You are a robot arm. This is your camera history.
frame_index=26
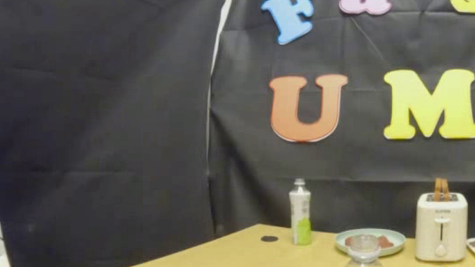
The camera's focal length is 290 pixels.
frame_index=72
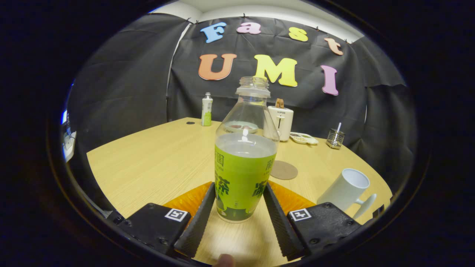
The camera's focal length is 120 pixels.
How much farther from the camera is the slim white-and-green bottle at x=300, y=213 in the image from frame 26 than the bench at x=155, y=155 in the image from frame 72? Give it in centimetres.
48.6 centimeters
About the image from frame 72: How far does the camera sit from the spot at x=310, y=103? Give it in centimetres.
74.3 centimeters
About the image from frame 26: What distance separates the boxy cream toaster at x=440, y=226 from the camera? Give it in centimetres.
48.7 centimeters
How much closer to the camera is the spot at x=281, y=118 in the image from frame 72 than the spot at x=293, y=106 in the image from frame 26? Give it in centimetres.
60.3 centimeters
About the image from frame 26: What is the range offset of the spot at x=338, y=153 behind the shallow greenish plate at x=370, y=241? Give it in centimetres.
75.4 centimeters
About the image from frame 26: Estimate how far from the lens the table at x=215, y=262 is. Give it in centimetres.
61.0 centimeters
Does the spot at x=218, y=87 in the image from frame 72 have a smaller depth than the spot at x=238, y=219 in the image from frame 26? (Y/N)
Y
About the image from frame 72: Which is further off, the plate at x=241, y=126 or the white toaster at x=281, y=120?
the white toaster
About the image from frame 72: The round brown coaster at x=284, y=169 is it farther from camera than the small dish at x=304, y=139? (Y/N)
N
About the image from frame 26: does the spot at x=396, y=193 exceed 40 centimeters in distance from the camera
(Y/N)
Y
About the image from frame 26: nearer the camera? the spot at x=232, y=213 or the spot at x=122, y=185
the spot at x=122, y=185
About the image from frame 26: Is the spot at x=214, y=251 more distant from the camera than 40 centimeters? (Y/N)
Y
